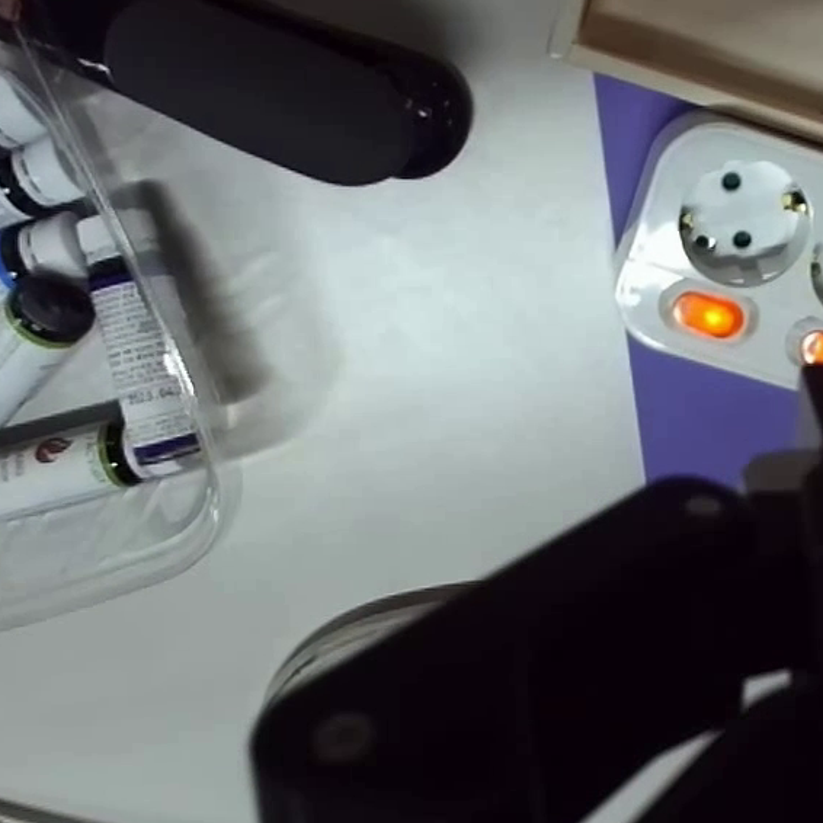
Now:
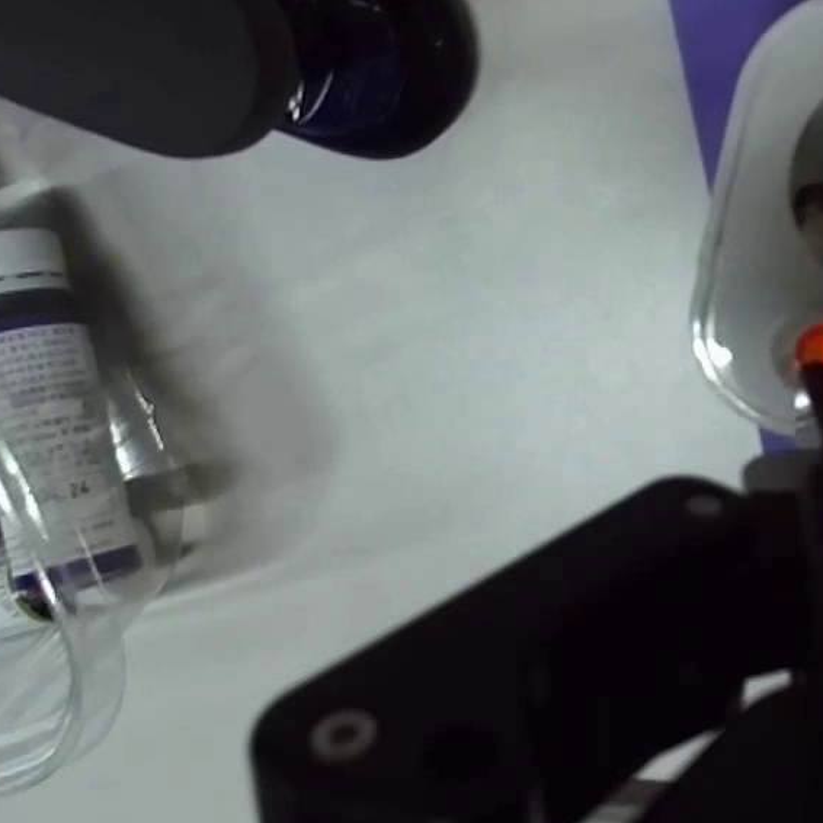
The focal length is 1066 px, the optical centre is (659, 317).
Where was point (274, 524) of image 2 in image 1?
[288, 417]
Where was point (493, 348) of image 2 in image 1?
[462, 301]
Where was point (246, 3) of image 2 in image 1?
[395, 104]
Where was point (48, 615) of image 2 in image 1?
[129, 480]
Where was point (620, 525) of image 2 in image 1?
on the gripper
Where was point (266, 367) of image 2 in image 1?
[298, 309]
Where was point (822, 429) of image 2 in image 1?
on the gripper
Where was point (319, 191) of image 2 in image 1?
[352, 195]
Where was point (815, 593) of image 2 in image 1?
on the gripper
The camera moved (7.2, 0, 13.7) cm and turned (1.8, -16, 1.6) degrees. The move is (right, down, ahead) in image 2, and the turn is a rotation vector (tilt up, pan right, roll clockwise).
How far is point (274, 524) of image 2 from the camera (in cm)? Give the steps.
Same point in image 1: (288, 417)
Lens distortion: small
Without the rotation = (288, 417) rotated by (-1.8, 16, -1.6) degrees = (602, 451)
Parallax in x = 602 - 274 = 328 px
Pixels from centre = 602 - 659 = -57 px
Depth = (focal length · move right - pixels from centre · move ahead) / parallax = (1066 · 7.2 - (-57) · 13.7) / 328 = (7675.2 - (-780.9)) / 328 = 8456.1 / 328 = 25.8 cm
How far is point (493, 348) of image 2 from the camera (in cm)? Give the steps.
Same point in image 1: (462, 301)
Lens distortion: small
Without the rotation = (462, 301) rotated by (-1.8, 16, -1.6) degrees = (762, 336)
Parallax in x = 762 - 493 = 269 px
Pixels from centre = 762 - 659 = 103 px
Depth = (focal length · move right - pixels from centre · move ahead) / parallax = (1066 · 7.2 - 103 · 13.7) / 269 = (7675.2 - 1411.1) / 269 = 6264.1 / 269 = 23.3 cm
